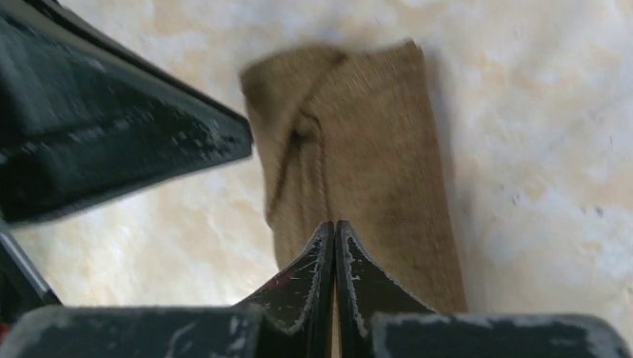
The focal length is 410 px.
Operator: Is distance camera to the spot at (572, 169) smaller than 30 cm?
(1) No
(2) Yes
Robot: 2
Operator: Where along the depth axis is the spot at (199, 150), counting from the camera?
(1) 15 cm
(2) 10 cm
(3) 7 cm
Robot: 1
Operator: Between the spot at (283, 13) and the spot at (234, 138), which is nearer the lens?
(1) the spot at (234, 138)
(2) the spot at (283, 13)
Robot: 1
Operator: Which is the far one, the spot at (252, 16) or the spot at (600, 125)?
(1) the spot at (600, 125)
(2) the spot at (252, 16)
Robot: 2
